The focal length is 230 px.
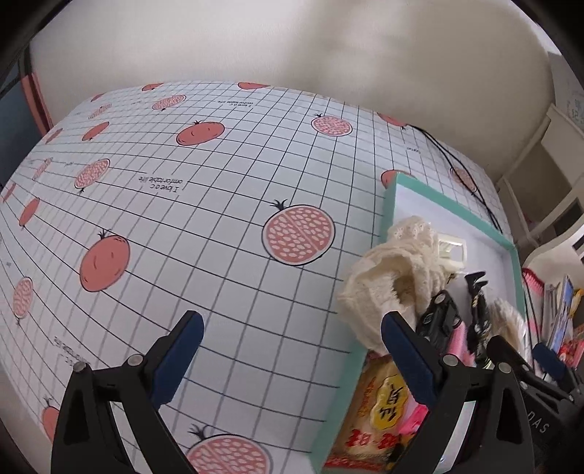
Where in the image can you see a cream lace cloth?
(394, 277)

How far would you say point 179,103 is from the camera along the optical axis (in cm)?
32.4

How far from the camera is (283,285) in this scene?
182mm

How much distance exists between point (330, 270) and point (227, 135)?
0.757 feet

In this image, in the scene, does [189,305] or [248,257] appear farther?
[248,257]

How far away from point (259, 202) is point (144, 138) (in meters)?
0.239

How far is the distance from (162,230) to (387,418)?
0.814ft

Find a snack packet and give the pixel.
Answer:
(380, 412)

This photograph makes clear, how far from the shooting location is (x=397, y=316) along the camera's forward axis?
3.84 inches

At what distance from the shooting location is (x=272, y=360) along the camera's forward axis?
0.500 feet

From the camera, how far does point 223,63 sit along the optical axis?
0.387 metres

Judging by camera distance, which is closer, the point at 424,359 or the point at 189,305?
the point at 424,359

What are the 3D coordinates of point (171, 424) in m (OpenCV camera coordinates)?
(-0.092, 0.134, 0.114)

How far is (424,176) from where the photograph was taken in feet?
0.929

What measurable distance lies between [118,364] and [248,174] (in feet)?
0.763

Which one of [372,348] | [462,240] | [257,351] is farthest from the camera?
[462,240]

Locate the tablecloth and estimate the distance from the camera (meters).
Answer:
[219,219], 0.205 meters

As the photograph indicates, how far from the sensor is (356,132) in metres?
0.313

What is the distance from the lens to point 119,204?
0.202m

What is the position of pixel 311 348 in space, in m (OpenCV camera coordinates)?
(0.016, 0.075, 0.160)
